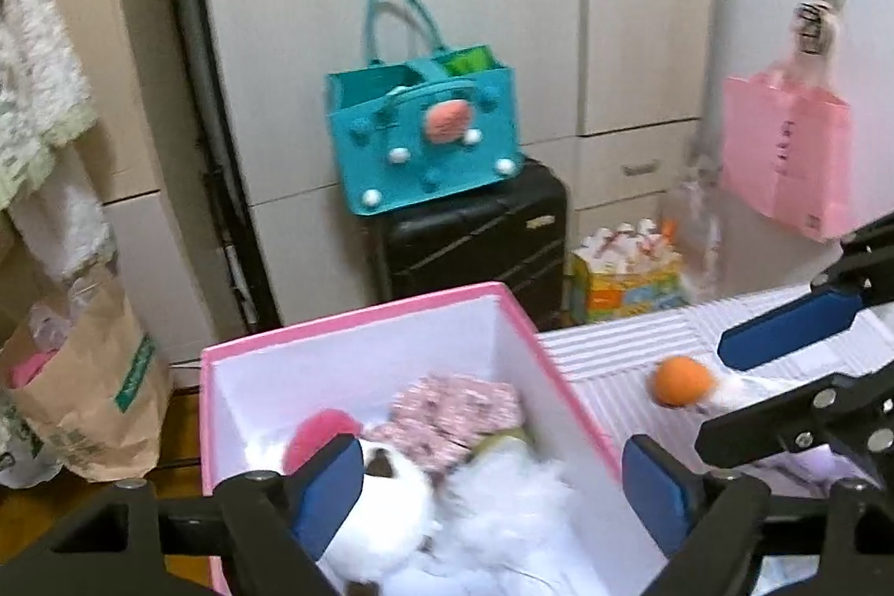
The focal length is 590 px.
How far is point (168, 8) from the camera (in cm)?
94.9
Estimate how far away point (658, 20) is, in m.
1.09
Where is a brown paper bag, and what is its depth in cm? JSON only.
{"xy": [95, 403], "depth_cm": 83.1}
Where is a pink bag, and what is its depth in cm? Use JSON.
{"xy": [789, 131], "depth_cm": 95.0}
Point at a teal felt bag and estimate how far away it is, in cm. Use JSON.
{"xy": [390, 164], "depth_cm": 86.7}
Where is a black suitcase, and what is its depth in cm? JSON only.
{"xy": [503, 231], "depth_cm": 97.9}
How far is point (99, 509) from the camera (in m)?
0.07
